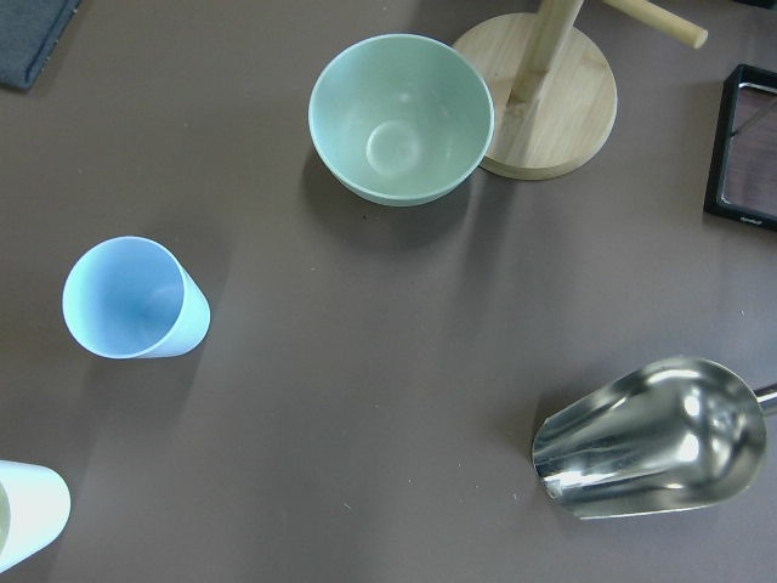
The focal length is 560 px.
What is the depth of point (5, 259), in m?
0.438
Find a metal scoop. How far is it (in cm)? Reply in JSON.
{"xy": [651, 437], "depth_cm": 38.4}
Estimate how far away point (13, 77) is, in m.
0.464
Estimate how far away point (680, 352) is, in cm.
42.4
